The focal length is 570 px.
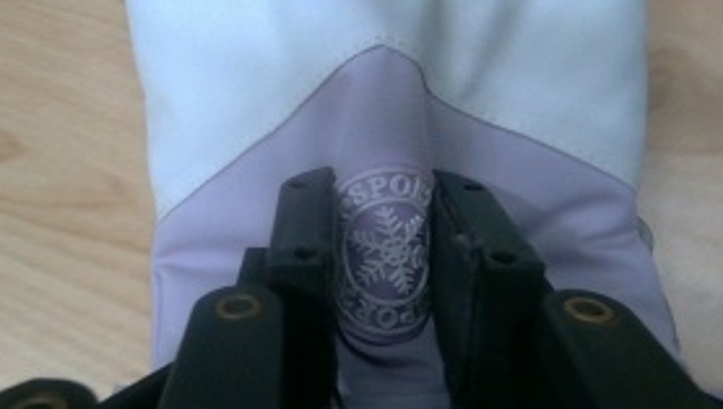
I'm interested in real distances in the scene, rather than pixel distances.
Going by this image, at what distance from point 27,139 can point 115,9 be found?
4.4cm

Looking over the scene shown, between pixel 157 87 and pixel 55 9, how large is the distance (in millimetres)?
75

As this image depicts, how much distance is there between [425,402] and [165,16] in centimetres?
8.4

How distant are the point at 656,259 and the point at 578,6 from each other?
0.051 meters

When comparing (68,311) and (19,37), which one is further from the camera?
(19,37)

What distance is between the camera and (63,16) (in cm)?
15.5

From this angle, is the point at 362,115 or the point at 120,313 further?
the point at 120,313

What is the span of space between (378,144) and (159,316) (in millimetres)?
54

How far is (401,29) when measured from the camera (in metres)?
0.101

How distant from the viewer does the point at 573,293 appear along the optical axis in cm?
7.5

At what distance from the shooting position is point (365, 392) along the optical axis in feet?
0.292

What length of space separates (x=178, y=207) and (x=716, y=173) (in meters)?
0.111

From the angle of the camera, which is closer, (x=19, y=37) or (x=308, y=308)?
(x=308, y=308)

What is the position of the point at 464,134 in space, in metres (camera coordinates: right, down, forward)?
(0.020, -0.014, 0.110)

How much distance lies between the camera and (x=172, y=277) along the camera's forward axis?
0.106m

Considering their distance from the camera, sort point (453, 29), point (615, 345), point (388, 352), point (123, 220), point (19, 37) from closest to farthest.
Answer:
point (615, 345) → point (388, 352) → point (453, 29) → point (123, 220) → point (19, 37)

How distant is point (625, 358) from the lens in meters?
0.063

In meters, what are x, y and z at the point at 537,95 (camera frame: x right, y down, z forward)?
(0.034, -0.021, 0.111)

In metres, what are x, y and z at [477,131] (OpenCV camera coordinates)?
(0.022, -0.014, 0.111)

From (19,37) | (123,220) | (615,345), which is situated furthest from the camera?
(19,37)

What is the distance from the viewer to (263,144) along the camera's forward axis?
0.105 meters

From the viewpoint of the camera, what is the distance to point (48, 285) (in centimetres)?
13.0

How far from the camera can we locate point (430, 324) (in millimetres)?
93
